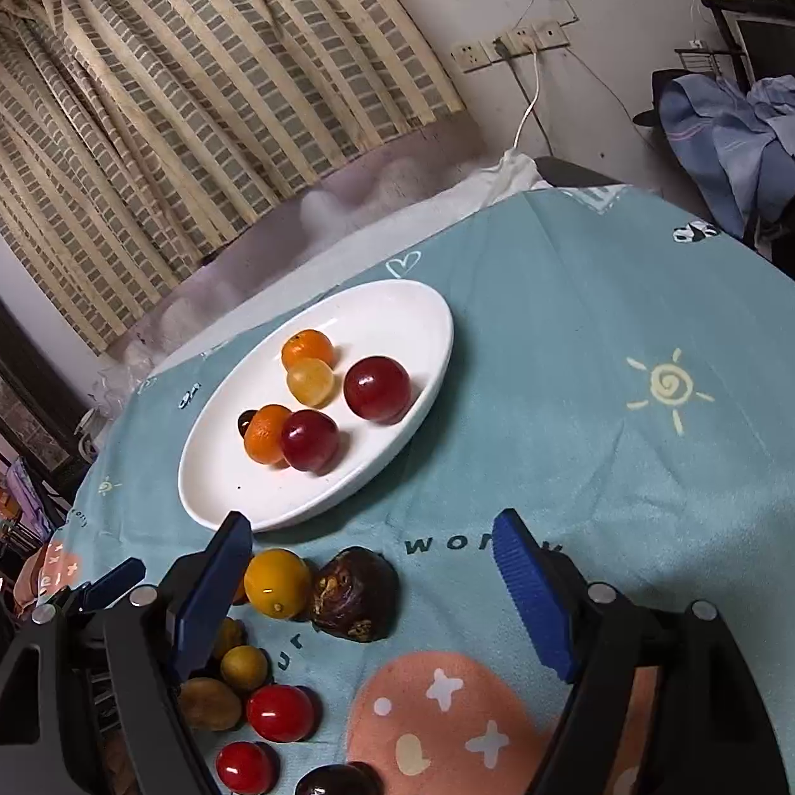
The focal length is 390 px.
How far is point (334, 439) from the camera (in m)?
0.241
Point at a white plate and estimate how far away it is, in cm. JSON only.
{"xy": [399, 319], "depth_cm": 31.4}
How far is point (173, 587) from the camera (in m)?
0.074
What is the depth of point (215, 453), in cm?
33.4
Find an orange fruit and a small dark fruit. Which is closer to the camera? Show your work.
Orange fruit: pixel (261, 439), depth ≈ 26.3 cm
Small dark fruit: pixel (356, 585), depth ≈ 16.3 cm
Compare the depths: 16.3 < 26.3
Closer: small dark fruit
